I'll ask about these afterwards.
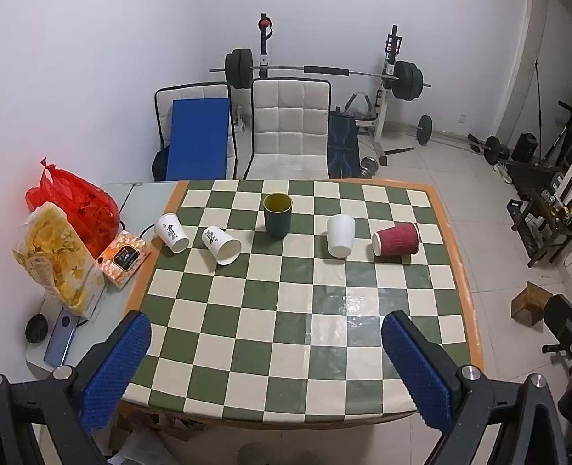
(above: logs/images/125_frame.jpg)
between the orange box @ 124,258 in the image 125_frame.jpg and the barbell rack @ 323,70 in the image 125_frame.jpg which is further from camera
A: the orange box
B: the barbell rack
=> B
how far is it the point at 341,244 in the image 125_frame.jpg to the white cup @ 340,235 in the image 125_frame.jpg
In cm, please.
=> 2.4 cm
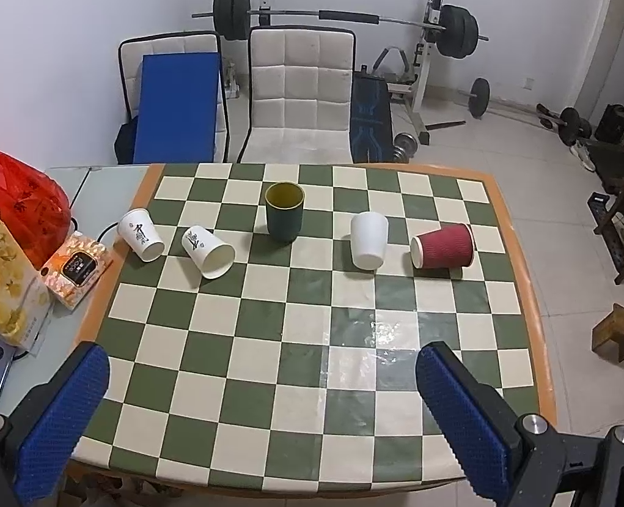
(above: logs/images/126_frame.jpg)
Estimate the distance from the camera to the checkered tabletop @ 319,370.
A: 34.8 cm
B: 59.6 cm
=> B
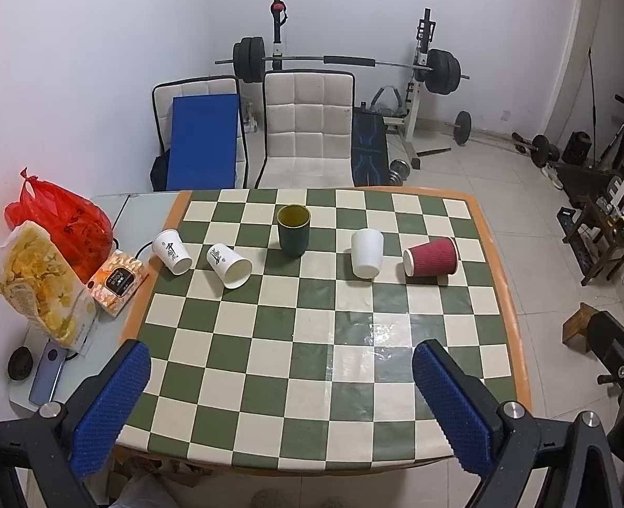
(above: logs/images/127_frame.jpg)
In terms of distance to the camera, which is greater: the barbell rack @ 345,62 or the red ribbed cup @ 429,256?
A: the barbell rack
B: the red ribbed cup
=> A
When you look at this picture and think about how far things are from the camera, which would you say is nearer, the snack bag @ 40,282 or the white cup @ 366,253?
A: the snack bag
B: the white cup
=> A
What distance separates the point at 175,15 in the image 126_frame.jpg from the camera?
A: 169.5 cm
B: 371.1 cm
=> A
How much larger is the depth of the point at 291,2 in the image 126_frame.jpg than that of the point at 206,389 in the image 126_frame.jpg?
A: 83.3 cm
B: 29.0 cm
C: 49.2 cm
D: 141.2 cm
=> D
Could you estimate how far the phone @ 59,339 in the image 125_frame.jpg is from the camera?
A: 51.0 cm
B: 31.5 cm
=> A
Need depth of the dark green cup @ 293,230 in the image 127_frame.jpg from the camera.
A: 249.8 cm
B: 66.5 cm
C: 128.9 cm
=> B
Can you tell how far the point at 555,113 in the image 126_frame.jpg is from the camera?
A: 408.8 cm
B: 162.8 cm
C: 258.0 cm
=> C
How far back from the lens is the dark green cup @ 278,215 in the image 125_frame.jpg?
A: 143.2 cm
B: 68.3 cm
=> B
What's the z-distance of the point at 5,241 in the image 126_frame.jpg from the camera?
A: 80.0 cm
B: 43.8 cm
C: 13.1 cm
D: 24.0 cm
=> B
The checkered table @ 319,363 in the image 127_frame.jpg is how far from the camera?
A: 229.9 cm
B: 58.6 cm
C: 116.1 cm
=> B
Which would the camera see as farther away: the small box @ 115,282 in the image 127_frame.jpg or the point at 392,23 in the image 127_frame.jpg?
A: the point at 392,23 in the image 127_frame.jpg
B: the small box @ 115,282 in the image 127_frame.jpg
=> A
